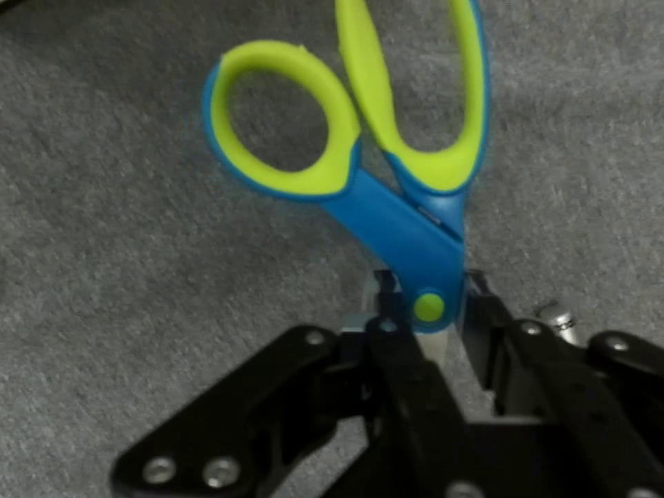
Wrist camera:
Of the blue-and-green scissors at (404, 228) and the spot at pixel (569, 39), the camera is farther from the spot at pixel (569, 39).
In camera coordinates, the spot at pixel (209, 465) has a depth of 8.3 centimetres.
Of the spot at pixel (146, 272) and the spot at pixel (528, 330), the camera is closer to the spot at pixel (528, 330).
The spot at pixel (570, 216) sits 23.4 centimetres from the camera.
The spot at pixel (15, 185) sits 20.5 centimetres from the camera.
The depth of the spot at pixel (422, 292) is 16.1 centimetres.
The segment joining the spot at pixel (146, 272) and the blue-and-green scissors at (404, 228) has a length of 12.0 centimetres.
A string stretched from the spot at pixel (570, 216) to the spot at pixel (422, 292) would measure 11.4 centimetres.
